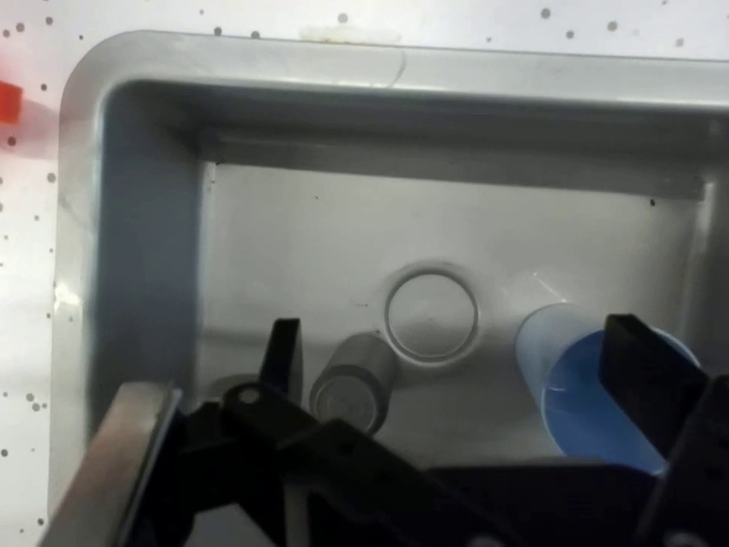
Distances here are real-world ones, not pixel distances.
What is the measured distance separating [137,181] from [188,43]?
0.171 ft

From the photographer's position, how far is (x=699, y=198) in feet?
0.744

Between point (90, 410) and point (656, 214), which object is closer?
point (90, 410)

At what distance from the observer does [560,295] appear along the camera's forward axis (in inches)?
9.35

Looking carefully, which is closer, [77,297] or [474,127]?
[77,297]

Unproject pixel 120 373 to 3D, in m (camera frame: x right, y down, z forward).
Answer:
(-0.086, 0.035, 0.195)

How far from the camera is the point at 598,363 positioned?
0.555ft

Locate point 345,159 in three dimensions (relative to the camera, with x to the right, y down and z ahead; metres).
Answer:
(-0.008, -0.049, 0.240)

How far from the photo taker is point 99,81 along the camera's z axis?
17.0cm

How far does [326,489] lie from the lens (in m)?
0.085

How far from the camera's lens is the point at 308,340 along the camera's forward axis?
0.814 ft

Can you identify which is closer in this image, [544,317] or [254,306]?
[544,317]

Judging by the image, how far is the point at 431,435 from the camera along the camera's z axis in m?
0.248

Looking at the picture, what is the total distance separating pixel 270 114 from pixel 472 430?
0.521 feet

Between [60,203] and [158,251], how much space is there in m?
0.042

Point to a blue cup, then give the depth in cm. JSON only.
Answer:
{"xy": [577, 391], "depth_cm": 18.2}

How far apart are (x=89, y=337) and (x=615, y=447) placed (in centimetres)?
17.3

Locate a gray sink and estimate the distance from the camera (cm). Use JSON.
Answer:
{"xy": [406, 69], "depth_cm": 16.3}

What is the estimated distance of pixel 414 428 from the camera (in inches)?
9.78
